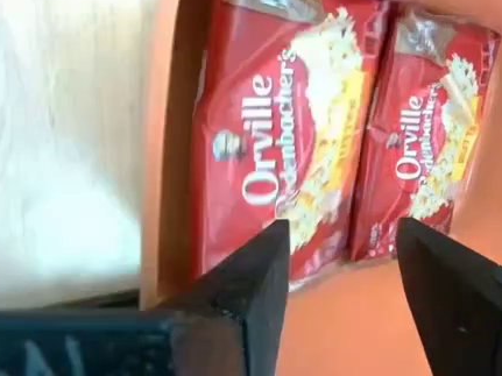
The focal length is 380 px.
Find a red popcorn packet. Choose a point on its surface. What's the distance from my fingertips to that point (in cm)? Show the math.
Where the fingertips would meet: at (343, 234), depth ≈ 10.9 cm
Red popcorn packet: at (439, 57), depth ≈ 21.8 cm
Ahead = object depth - fingertip depth = 21.8 - 10.9 = 10.9 cm
Right of the fingertips ≈ 6.6 cm
Down from the fingertips ≈ -8.3 cm
Straight-line distance = √(ahead² + right² + down²) = √(10.9² + 6.6² + (-8.3)²) = 15.2 cm
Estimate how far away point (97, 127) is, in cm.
16.0
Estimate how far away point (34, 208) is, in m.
0.16
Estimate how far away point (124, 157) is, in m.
0.17
